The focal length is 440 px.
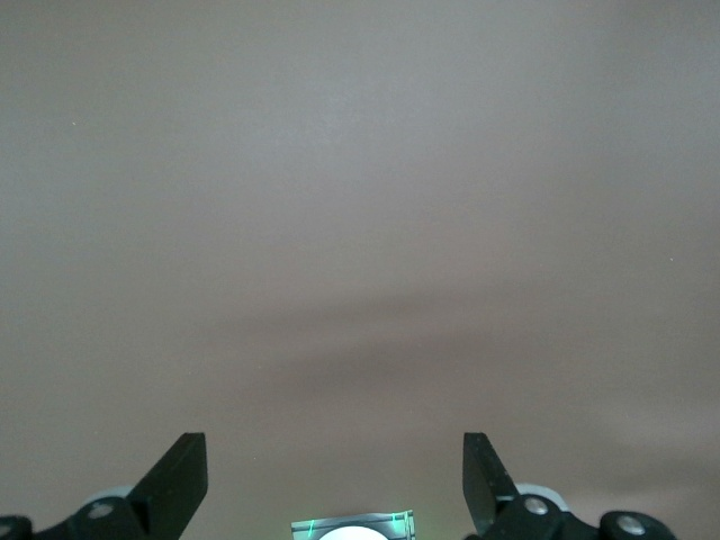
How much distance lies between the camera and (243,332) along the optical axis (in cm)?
62.9

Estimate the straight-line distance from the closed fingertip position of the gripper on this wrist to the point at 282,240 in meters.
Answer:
0.465

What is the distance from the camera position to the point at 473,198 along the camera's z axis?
59.9 cm

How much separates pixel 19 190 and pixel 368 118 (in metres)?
0.482

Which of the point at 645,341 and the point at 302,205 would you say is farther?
the point at 645,341

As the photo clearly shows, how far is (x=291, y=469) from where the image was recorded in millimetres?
674

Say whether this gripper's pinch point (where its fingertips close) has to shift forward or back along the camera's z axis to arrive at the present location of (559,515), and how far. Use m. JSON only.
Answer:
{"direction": "back", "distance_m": 0.064}

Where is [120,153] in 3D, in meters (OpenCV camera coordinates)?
(-0.324, -0.162, 0.579)

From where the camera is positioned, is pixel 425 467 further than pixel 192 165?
Yes

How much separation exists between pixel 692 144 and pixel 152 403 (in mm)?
852

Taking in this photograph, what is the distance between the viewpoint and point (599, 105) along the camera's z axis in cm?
57.8

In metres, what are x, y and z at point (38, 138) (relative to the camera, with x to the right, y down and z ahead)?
(-0.431, -0.180, 0.573)

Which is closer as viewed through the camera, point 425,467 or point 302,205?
point 302,205

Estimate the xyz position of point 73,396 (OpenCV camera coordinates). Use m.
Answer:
(-0.432, 0.181, 0.644)

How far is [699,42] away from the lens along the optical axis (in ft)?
1.857

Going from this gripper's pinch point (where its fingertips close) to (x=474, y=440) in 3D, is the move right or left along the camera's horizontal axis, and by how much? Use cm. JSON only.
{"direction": "right", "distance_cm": 4.7}

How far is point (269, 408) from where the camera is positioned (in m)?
0.653

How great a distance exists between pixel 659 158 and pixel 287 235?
0.523 meters

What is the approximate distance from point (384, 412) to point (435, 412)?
7.8 centimetres

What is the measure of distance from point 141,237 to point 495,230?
492 millimetres

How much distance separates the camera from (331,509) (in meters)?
0.688

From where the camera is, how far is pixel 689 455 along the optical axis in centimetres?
68.0

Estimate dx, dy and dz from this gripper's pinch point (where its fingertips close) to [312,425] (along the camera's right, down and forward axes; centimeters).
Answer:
(-6.7, 16.6, 49.6)

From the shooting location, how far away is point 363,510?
2.263ft

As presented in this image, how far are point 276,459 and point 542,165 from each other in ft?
1.906
